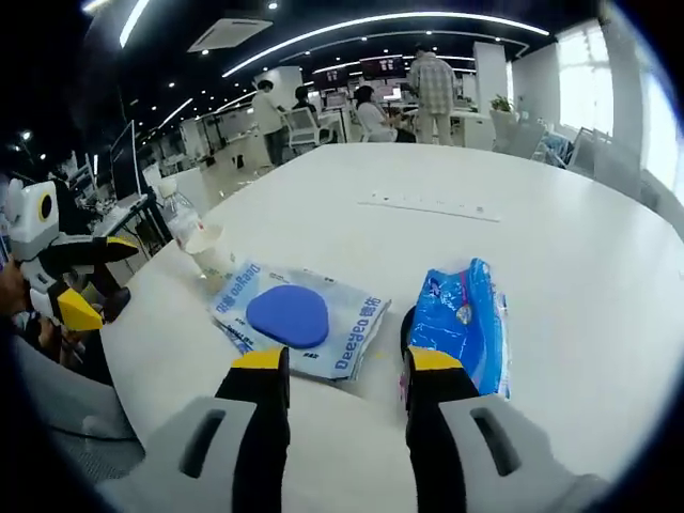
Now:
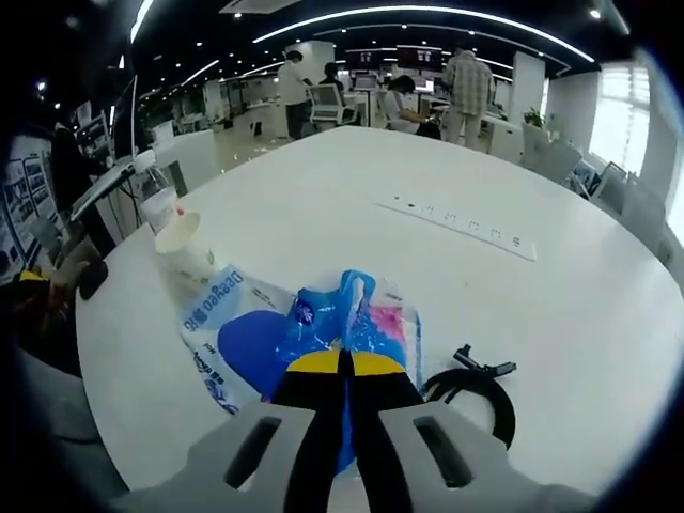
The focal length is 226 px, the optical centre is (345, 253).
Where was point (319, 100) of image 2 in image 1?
[294, 125]
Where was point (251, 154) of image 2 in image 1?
[238, 186]
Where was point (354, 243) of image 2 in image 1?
[343, 232]
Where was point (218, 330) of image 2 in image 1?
[246, 307]
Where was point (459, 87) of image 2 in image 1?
[424, 88]
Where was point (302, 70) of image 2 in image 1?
[274, 97]
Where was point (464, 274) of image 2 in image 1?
[435, 238]
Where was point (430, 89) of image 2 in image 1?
[397, 96]
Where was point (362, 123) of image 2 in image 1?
[339, 140]
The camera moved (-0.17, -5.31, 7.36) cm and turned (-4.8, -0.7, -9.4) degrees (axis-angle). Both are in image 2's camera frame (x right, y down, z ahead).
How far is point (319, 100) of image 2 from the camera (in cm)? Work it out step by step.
In image 1: (294, 125)
Lens distortion: too large to triangulate
Estimated depth ≈ 251.5 cm
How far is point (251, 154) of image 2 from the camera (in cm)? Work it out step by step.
In image 1: (238, 186)
Lens distortion: too large to triangulate
Estimated depth ≈ 313.6 cm
